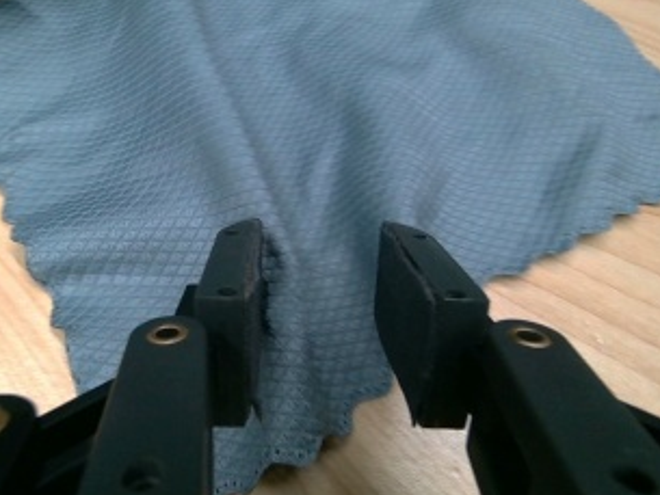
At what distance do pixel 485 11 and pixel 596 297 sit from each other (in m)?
0.108

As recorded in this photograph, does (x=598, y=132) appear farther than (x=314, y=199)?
Yes

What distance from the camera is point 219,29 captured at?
0.159m

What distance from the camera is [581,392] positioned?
6.0 centimetres

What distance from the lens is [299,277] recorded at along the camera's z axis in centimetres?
10.1

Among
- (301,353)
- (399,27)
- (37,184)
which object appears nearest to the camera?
(301,353)

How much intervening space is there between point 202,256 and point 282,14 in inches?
4.23

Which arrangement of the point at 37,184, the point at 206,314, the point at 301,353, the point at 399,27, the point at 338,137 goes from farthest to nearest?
the point at 399,27 → the point at 338,137 → the point at 37,184 → the point at 301,353 → the point at 206,314

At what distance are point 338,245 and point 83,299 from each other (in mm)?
57

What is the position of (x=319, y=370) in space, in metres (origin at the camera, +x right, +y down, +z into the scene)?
(-0.002, 0.024, 0.093)

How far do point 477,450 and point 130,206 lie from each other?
89mm

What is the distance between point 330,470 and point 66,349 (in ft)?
0.204

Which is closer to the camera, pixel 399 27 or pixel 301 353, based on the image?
pixel 301 353

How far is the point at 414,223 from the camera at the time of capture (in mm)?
109

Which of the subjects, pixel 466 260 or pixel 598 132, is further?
pixel 598 132

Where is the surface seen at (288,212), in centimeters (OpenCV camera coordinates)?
(-1.0, -0.8, 11.2)

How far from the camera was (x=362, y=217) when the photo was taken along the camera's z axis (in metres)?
0.110

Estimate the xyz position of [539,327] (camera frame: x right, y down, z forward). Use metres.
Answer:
(0.031, 0.012, 0.073)

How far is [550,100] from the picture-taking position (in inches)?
6.08

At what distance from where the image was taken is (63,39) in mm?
153

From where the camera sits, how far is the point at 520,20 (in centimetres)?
17.1

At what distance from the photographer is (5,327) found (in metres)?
0.105
